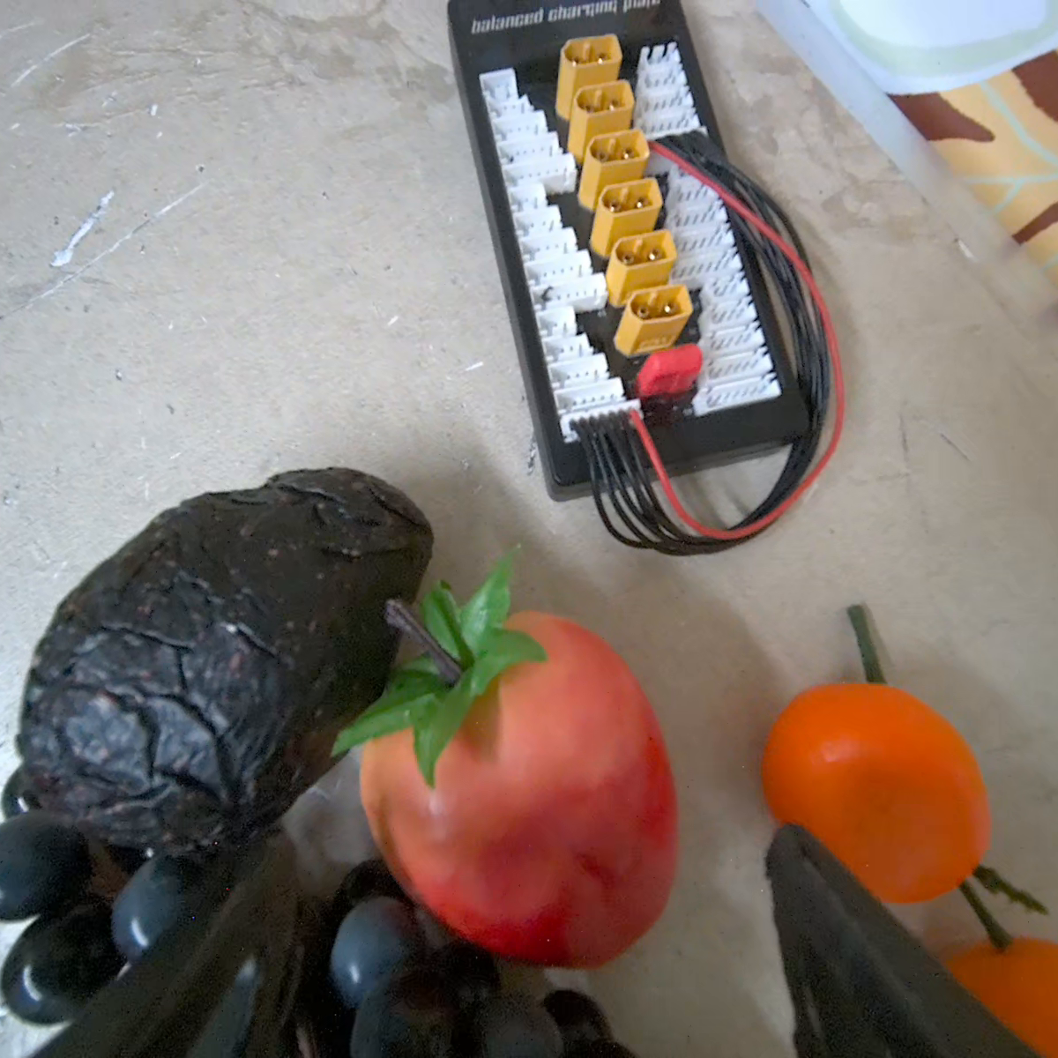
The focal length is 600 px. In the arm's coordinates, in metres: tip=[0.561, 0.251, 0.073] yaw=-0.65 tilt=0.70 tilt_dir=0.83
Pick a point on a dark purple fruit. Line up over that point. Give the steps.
Dark purple fruit: at (27, 875)
Where the gripper would land: (526, 855)
Gap right in the image ~ -0.094 m
Gap up in the image ~ -0.007 m
Image right, in the arm's axes = (cos(yaw), sin(yaw)) = (cos(-0.65), sin(-0.65)) = (0.796, -0.605)
Image up, in the arm's axes = (-sin(yaw), cos(yaw)) = (0.605, 0.796)
Move = gap right * image right + gap up * image up = -0.094 * (0.796, -0.605) + (-0.007) * (0.605, 0.796) = (-0.079, 0.051) m
Target = tip + move = (0.561, 0.251) + (-0.079, 0.051) = (0.482, 0.302) m
Length of the move = sqrt((-0.079)**2 + 0.051**2) = 0.094 m
Lined up before the move (within 0.02 m)? 0.094 >= 0.02, so no
